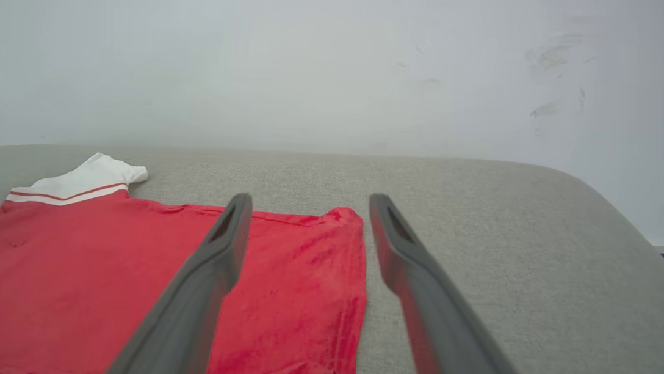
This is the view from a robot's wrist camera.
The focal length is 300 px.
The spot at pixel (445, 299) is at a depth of 0.070 m.
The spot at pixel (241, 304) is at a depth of 0.233 m.
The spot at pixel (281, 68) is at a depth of 0.534 m.
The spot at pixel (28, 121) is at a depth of 0.661 m.
